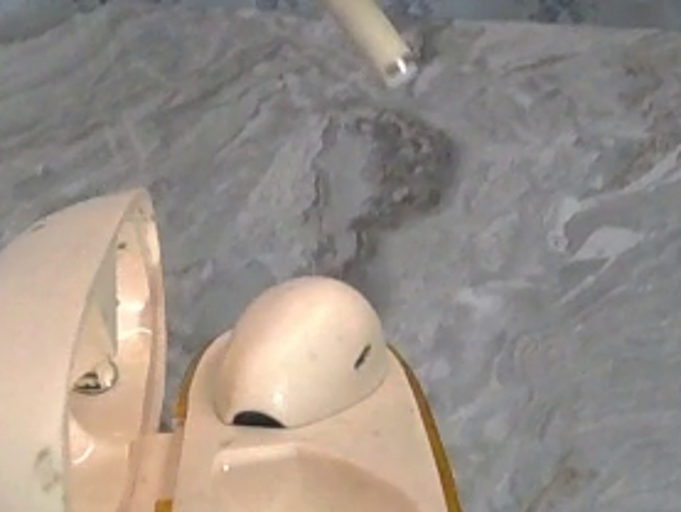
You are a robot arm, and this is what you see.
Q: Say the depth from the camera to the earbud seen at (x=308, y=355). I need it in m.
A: I'd say 0.084 meters.
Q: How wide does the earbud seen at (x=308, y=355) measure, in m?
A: Probably around 0.015 meters.
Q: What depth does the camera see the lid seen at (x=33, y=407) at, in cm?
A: Roughly 5.8 centimeters.
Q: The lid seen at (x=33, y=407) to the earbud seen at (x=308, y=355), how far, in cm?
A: About 3.1 centimeters apart.
